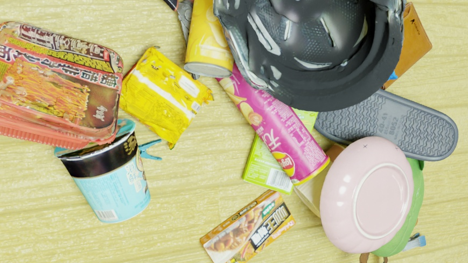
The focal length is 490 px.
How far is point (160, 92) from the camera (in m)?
0.710
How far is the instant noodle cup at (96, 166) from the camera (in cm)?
69.3
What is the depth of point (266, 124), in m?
0.730
